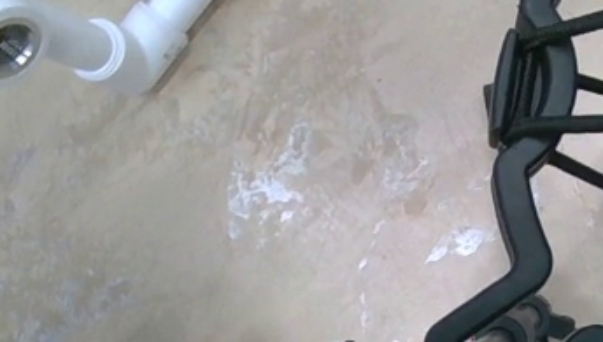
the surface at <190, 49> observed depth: 47.8 cm
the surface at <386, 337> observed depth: 41.5 cm
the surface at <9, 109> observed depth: 51.8 cm
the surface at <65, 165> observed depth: 50.0 cm
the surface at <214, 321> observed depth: 45.4 cm
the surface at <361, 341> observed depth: 42.0 cm
